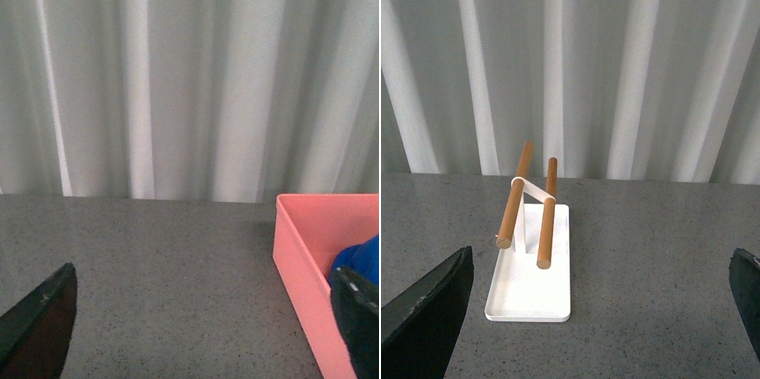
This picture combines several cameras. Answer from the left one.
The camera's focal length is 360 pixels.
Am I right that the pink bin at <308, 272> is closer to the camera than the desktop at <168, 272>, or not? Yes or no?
Yes
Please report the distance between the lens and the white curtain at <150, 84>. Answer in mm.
581 mm
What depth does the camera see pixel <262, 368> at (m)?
0.393 m
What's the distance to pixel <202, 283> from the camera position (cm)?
50.5 cm
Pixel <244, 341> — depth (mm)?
423 mm
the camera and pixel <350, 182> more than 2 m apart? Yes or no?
No
